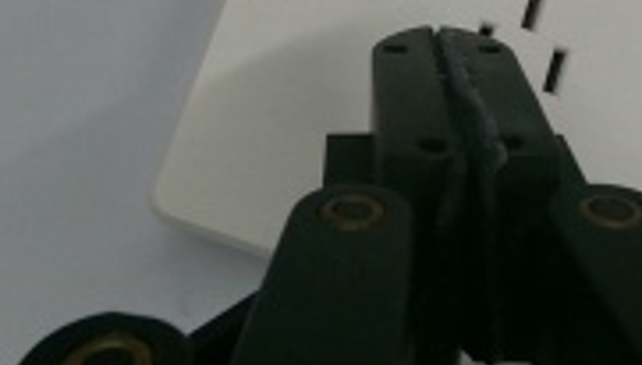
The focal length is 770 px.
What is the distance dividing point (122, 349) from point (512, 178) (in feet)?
0.131

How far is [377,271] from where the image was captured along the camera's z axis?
2.67 inches

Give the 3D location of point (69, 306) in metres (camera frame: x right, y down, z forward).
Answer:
(-0.045, 0.022, 0.147)

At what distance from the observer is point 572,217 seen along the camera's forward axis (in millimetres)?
74

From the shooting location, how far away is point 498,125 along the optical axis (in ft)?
0.269

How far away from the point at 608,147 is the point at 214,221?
0.064m

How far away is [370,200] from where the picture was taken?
77 millimetres

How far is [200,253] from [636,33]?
0.286 feet

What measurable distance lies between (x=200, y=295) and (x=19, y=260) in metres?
0.034

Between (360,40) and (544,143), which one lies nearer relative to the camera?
(544,143)

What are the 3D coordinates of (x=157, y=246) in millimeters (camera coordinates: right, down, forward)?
(-30, 11, 148)

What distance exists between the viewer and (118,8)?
0.494 ft

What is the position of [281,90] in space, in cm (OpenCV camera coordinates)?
(-0.6, -1.5, 12.4)

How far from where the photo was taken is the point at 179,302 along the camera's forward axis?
5.79 inches

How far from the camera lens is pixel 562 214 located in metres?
0.074

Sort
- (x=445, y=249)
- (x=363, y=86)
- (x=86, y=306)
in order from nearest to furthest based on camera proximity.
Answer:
(x=445, y=249) → (x=363, y=86) → (x=86, y=306)

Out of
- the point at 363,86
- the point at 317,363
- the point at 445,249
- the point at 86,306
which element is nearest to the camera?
the point at 317,363

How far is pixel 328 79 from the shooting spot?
4.87 inches

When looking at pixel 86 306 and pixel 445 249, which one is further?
pixel 86 306

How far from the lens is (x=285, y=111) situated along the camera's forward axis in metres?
0.124

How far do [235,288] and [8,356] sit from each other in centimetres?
4.2

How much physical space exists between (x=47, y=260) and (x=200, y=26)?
0.052 m

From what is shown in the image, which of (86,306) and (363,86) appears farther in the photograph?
(86,306)
